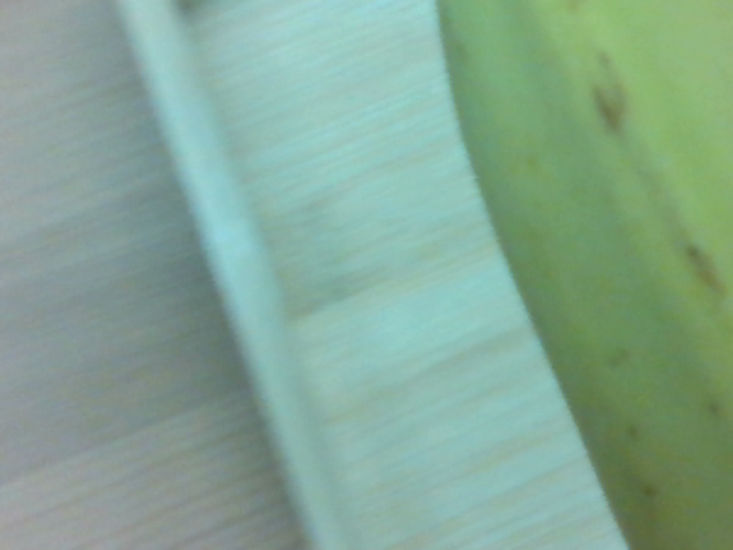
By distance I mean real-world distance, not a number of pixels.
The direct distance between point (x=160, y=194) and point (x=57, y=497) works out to 65 mm.
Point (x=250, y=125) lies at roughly 309 mm from the camera.
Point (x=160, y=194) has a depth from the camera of 320 mm.
